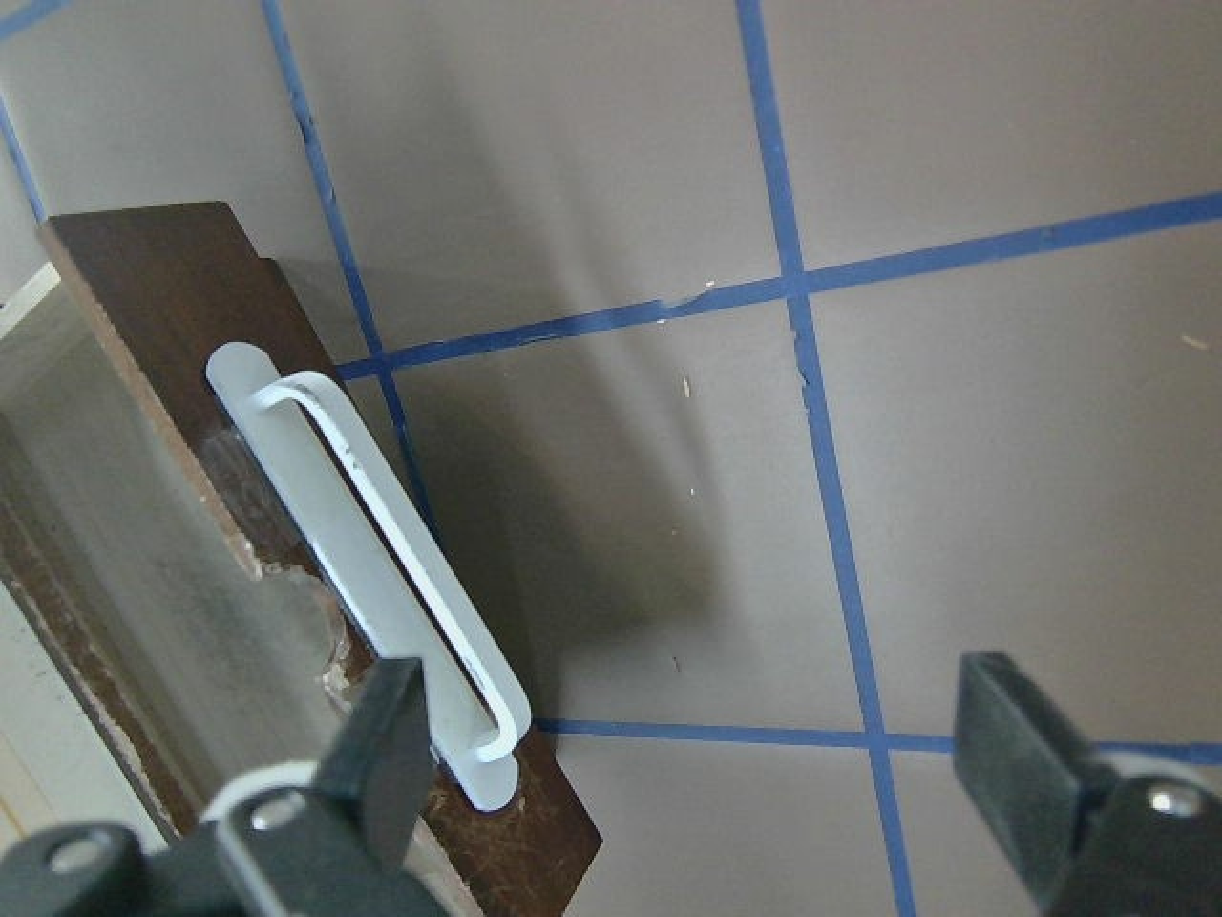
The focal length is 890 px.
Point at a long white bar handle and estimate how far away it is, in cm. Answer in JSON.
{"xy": [472, 744], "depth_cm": 34.4}
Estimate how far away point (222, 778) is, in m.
0.38
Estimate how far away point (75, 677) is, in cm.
34.4
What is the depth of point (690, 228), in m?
0.40
